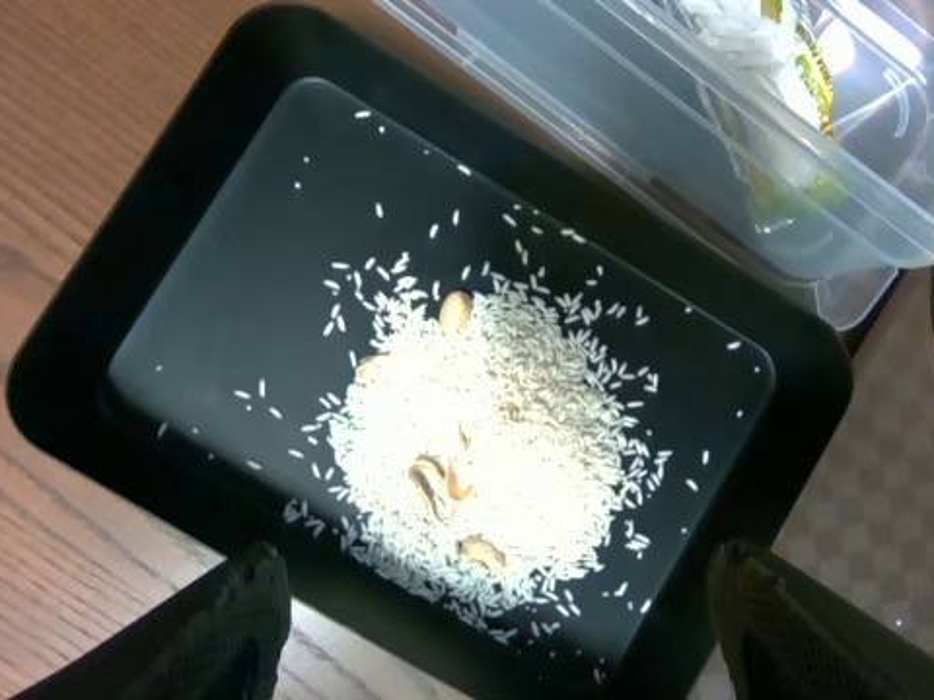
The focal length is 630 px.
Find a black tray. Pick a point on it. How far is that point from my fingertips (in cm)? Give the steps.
Where the fingertips would meet: pixel (488, 575), depth ≈ 9.5 cm
Black tray: pixel (185, 314), depth ≈ 26.0 cm
Forward = object depth - fingertip depth = 26.0 - 9.5 = 16.5 cm
Right of the fingertips ≈ -12.7 cm
Down from the fingertips ≈ -4.9 cm
Straight-line distance = √(forward² + right² + down²) = √(16.5² + (-12.7)² + (-4.9)²) = 21.4 cm
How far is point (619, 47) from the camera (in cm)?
20.1
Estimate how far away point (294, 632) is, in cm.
26.2
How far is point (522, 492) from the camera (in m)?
0.262
